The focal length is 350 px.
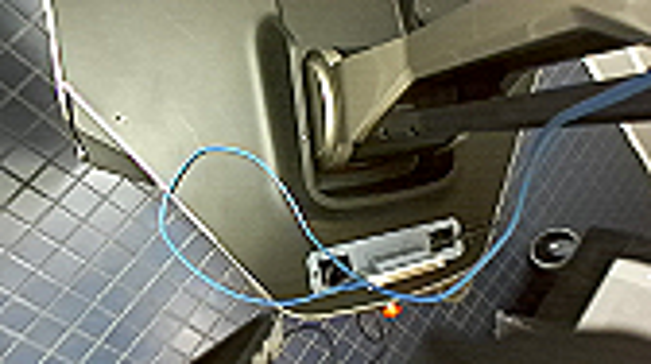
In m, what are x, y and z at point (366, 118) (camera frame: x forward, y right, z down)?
(0.287, 0.038, -0.061)

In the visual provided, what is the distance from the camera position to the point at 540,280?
1.058 m

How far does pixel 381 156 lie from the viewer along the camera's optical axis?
0.402m

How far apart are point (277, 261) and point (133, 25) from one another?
28.7 centimetres

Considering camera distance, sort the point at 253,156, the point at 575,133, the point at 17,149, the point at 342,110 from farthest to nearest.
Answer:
the point at 575,133 > the point at 17,149 > the point at 253,156 > the point at 342,110

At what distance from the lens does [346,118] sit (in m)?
0.309

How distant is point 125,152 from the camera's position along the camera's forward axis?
1.190 feet

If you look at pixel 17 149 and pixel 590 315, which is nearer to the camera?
pixel 17 149

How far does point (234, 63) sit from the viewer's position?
381 millimetres

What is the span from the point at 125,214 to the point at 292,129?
0.431 meters

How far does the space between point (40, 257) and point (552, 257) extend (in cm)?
119.2

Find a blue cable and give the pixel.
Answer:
[242,253]

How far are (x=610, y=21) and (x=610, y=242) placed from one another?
930mm

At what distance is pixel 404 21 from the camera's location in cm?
48.3

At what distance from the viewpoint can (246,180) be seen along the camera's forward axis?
0.380 m

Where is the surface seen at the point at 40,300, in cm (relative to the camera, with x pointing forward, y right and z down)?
(59.5, -48.3, 18.7)

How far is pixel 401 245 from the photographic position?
0.441 metres

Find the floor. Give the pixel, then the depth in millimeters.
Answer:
[60,261], 603 millimeters

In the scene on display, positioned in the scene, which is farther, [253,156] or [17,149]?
[17,149]
